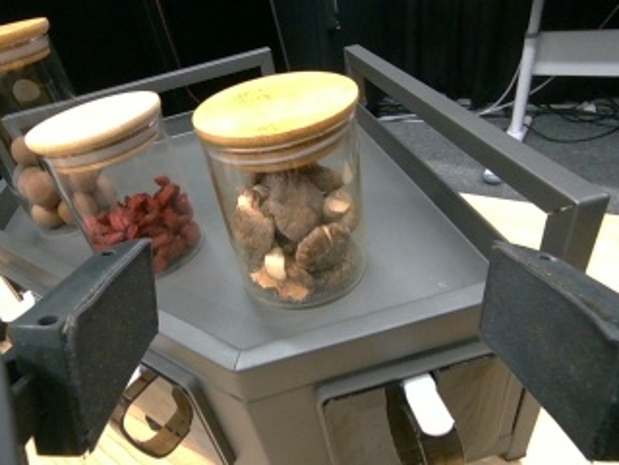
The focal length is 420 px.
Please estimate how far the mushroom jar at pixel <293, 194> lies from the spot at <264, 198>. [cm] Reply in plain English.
Estimated: 1.1 cm.
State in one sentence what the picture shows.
An open gripper faces a grey railed surface holding three wooden-lidded clear jars of dried foods, including mushrooms.
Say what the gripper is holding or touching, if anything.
Nothing; the gripper is open and empty.
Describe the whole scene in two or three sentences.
Three clear jars with wooden lids stand on a grey tray-like surface with raised metal rails. The nearest holds dried mushrooms, the middle one holds dried red pieces, and the one at the left edge holds round brown items. Two dark gripper fingers reach in from the sides, and there are dark curtains, cables and part of a white piece of furniture in the background.
